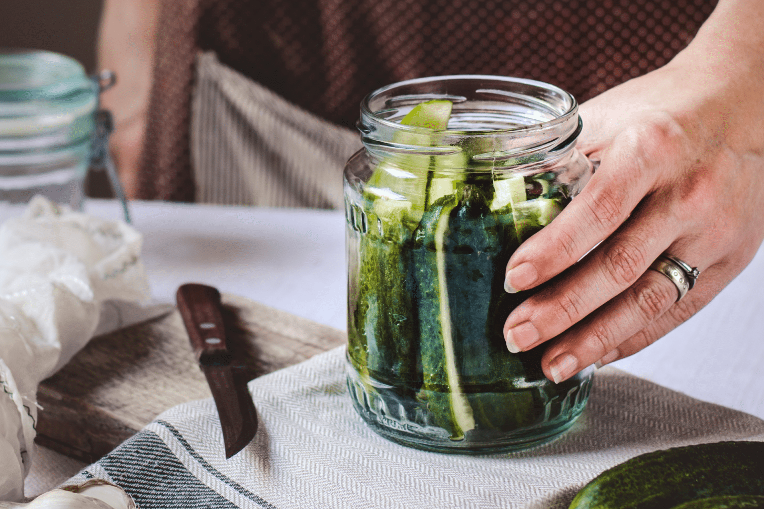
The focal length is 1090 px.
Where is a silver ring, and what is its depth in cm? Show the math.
Pixel: (677, 273)
Opposite edges: (656, 258), (694, 285)
Apparent size = √((694 - 656)² + (285 - 258)²) = 47 px
Actual size ≈ 1.8 cm
Depth = focal length × actual size / apparent size = 1090 × 1.8 / 47 = 41.7 cm
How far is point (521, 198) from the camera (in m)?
0.378
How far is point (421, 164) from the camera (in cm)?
38.0
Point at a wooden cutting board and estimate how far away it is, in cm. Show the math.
Pixel: (159, 374)
Opposite edges: (38, 420), (340, 330)
Apparent size = √((340 - 38)² + (420 - 330)²) = 315 px
Actual size ≈ 14.6 cm
Depth = focal length × actual size / apparent size = 1090 × 14.6 / 315 = 50.5 cm
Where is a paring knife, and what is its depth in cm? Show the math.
Pixel: (219, 364)
Opposite edges: (191, 283), (246, 445)
Apparent size = √((246 - 191)² + (445 - 283)²) = 171 px
Actual size ≈ 7.4 cm
Depth = focal length × actual size / apparent size = 1090 × 7.4 / 171 = 47.2 cm
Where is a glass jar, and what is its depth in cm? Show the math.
Pixel: (454, 262)
Opposite edges: (442, 451), (467, 75)
Apparent size = √((467 - 442)² + (451 - 75)²) = 377 px
Actual size ≈ 13.4 cm
Depth = focal length × actual size / apparent size = 1090 × 13.4 / 377 = 38.7 cm
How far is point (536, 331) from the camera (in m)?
0.382
